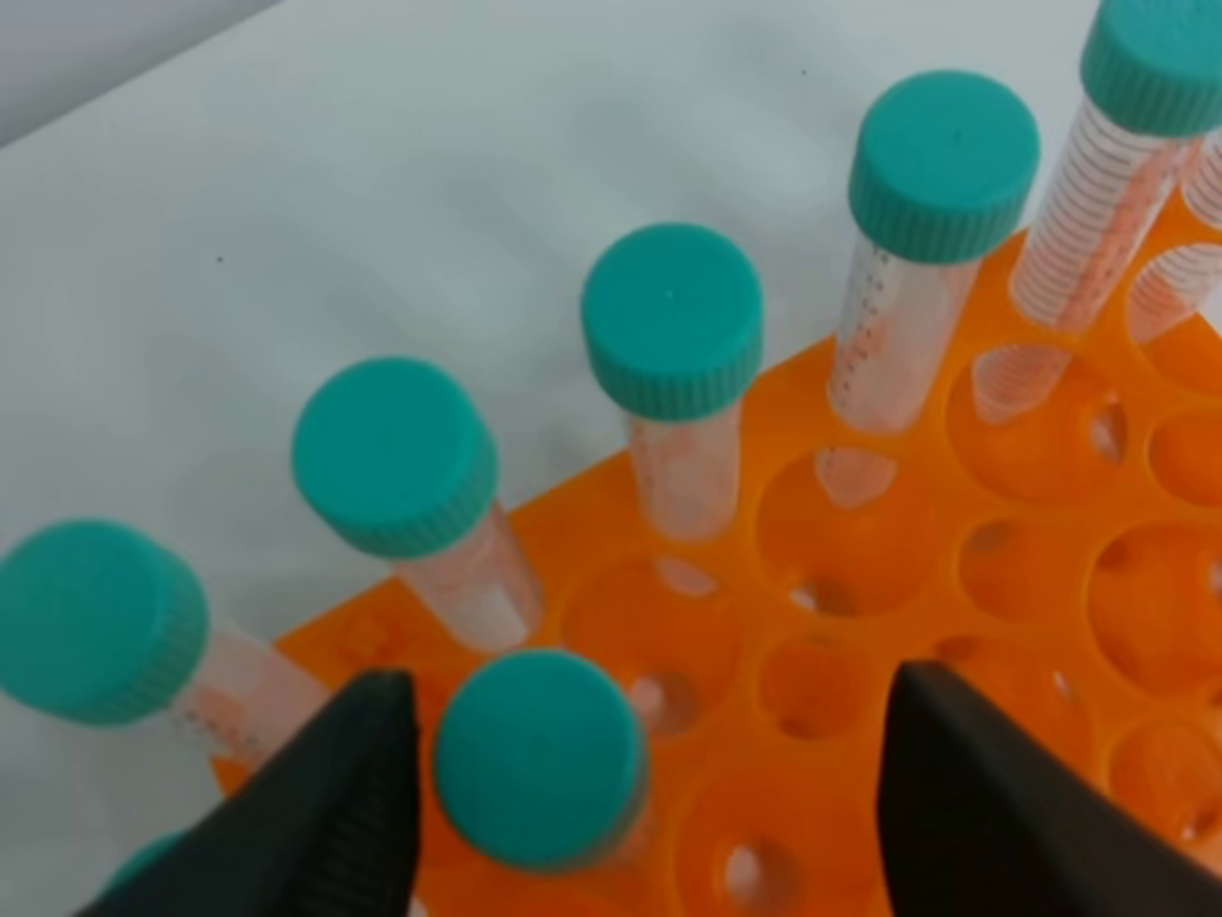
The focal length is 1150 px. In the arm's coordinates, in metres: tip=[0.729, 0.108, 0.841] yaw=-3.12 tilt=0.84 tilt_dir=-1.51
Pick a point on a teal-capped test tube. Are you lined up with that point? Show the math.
Teal-capped test tube: pixel (535, 755)
Going straight down, the gripper lands at: (654, 748)
Error right in the picture ≈ -0.010 m
Error up in the picture ≈ -0.005 m
Picture right, in the arm's axes = (cos(yaw), sin(yaw)) = (cos(-3.12), sin(-3.12)) = (-1.000, -0.022)
Picture up, in the arm's axes = (-sin(yaw), cos(yaw)) = (0.022, -1.000)
Move = error right · picture right + error up · picture up = -0.010 · (-1.000, -0.022) + (-0.005) · (0.022, -1.000) = (0.010, 0.005) m
Target = tip + move = (0.729, 0.108) + (0.010, 0.005) = (0.739, 0.113) m
Length of the move = √(0.010² + 0.005²) = 0.011 m
Lined up (within 0.02 m)? 0.011 < 0.02, so yes
